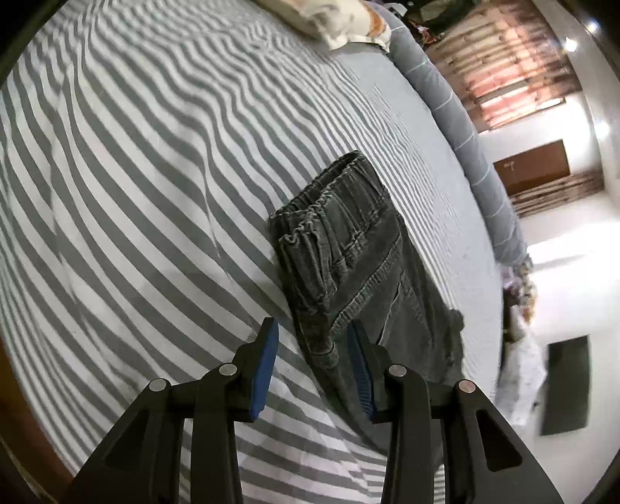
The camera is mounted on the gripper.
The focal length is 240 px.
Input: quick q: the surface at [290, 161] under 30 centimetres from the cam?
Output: yes
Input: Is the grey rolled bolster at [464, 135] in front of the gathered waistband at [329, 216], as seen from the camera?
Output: no
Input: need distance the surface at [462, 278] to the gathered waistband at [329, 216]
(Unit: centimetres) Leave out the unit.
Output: 40.9
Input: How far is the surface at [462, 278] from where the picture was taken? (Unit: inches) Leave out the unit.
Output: 16.5
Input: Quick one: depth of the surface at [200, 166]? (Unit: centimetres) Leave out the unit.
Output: 12.4
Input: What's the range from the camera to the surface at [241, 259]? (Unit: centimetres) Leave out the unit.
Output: 13.5
